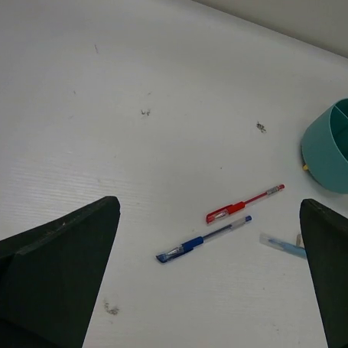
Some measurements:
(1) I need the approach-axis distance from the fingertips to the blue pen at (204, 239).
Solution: 102 mm
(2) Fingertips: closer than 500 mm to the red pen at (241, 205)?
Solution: Yes
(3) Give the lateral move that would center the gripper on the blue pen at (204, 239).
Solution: Left: 15 mm
